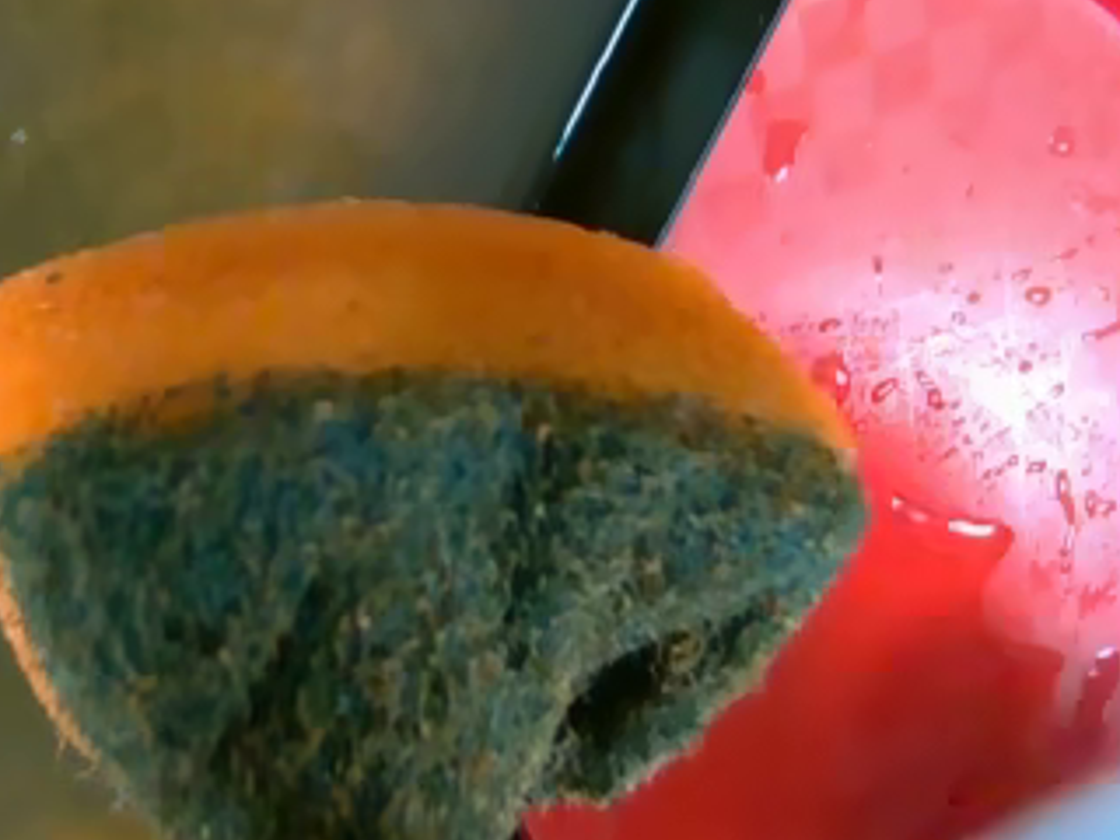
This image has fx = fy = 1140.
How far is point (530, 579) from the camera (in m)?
0.07
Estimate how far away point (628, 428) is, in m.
0.07
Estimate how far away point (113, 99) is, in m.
0.17
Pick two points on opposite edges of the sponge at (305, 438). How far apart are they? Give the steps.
Real size ≈ 5.3 cm
Opposite edges: (113, 246), (642, 775)
Apparent size = √((642 - 113)² + (775 - 246)²) = 748 px
